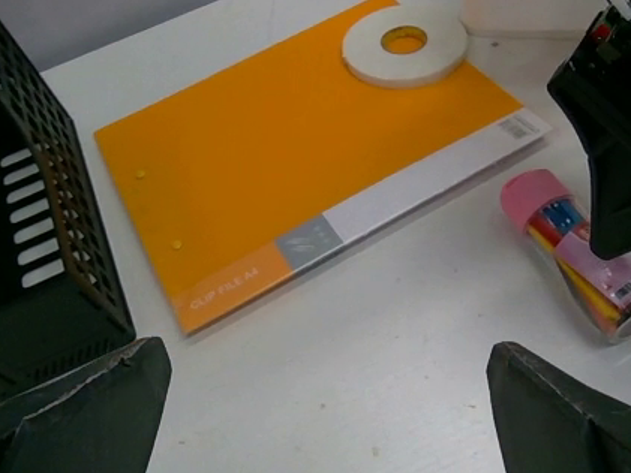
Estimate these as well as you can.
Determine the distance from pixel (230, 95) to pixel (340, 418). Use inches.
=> about 13 in
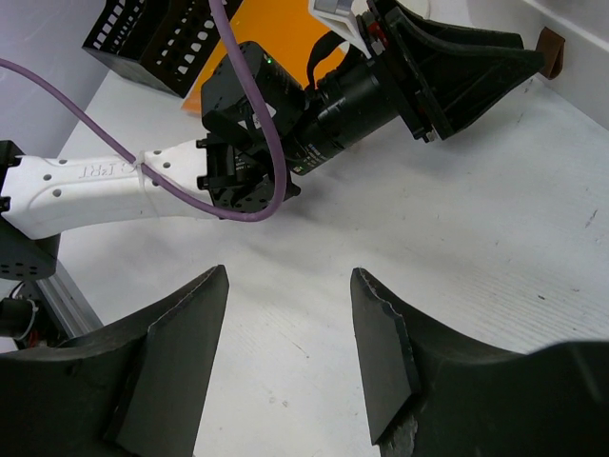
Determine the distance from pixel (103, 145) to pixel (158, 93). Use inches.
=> about 6 in
